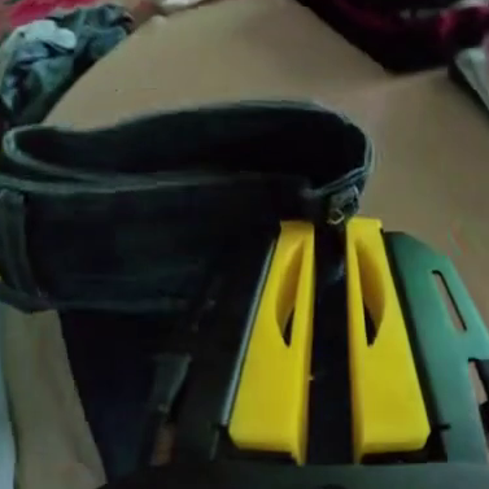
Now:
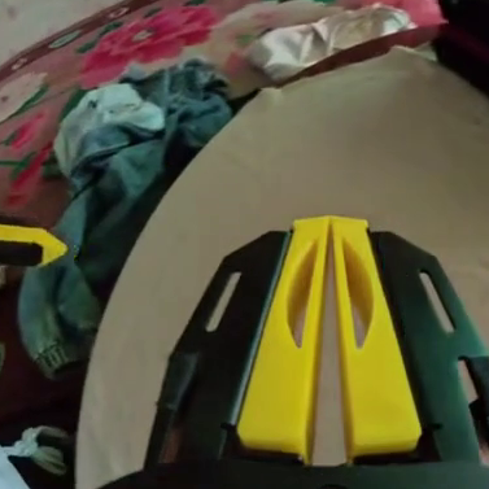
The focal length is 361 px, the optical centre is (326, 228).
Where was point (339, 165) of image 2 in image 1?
[195, 63]
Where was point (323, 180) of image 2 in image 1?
[182, 72]
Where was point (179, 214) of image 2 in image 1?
[79, 99]
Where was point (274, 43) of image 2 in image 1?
out of view
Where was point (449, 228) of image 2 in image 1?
[262, 96]
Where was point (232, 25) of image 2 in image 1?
out of view
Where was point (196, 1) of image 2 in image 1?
out of view
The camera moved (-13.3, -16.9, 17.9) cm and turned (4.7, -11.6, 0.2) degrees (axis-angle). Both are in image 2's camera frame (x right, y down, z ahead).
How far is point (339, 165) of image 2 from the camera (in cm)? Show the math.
Match in image 1: (195, 63)
Lens distortion: too large to triangulate
Estimated depth ≈ 49.4 cm
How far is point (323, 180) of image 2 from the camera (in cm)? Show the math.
Match in image 1: (182, 72)
Lens distortion: too large to triangulate
Estimated depth ≈ 48.0 cm
